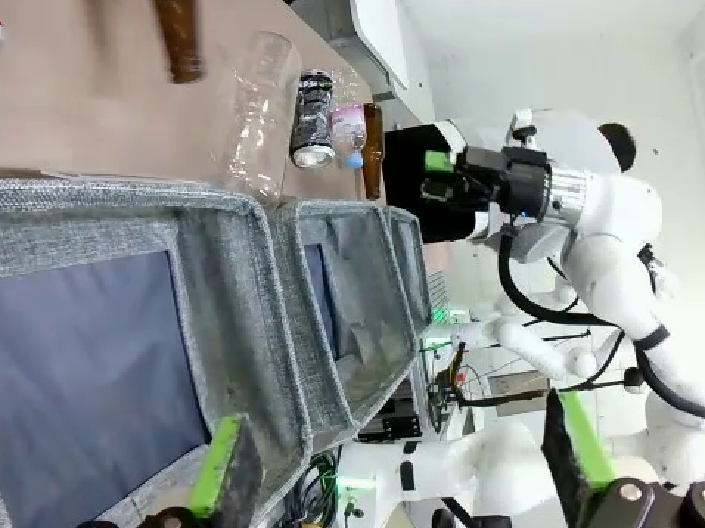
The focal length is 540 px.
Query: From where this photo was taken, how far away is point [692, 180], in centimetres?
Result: 280 centimetres
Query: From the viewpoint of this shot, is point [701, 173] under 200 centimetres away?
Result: nope
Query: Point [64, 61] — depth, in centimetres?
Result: 31 centimetres
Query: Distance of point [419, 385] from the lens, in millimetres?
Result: 1935 millimetres
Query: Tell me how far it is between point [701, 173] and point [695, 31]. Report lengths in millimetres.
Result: 880 millimetres
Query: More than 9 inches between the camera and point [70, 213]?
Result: yep
